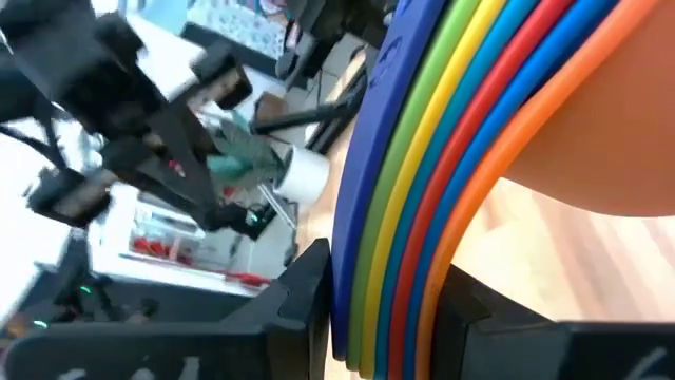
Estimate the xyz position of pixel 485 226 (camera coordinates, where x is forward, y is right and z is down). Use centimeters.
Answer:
(27.8, 12.6, 2.9)

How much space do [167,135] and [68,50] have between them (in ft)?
0.241

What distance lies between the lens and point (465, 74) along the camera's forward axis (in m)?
0.057

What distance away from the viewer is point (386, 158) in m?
0.064

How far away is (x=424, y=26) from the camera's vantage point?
0.189 ft

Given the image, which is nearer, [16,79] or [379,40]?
[16,79]

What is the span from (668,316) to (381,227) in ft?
0.624

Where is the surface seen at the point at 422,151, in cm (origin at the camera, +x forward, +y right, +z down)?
(6.2, 1.6, -0.7)

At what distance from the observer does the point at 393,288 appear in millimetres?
72

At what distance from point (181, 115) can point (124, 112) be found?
0.041 metres

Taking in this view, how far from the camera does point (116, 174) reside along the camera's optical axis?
0.242 metres

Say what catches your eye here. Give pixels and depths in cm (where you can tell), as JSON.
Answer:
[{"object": "orange bowl", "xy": [591, 137]}, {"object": "stacked flat handles", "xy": [390, 276], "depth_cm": 7.1}]

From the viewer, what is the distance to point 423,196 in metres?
0.064

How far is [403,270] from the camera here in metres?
0.070

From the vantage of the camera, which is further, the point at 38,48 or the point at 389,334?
the point at 38,48

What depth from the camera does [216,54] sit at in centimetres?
26.1

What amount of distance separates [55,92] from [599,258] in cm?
34.2

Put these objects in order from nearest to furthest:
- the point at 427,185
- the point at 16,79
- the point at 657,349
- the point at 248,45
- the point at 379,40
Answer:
the point at 657,349 < the point at 427,185 < the point at 16,79 < the point at 379,40 < the point at 248,45
